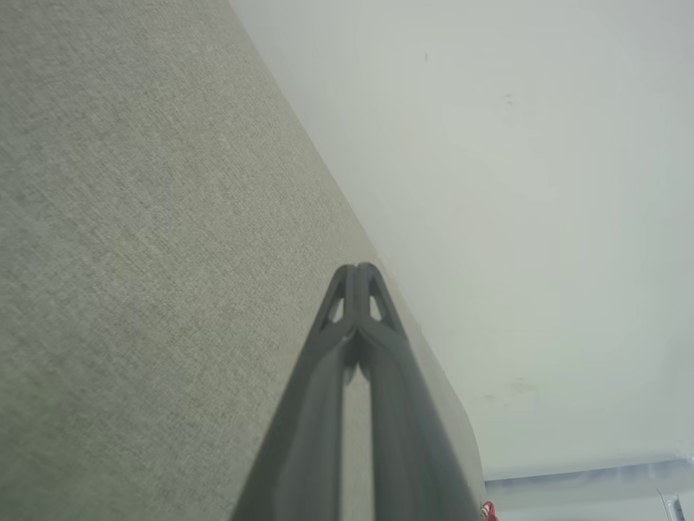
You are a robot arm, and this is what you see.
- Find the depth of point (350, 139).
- 61.2 centimeters
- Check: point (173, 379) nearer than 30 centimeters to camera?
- yes
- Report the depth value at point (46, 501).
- 12.7 centimeters
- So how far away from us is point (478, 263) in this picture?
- 70.7 centimeters
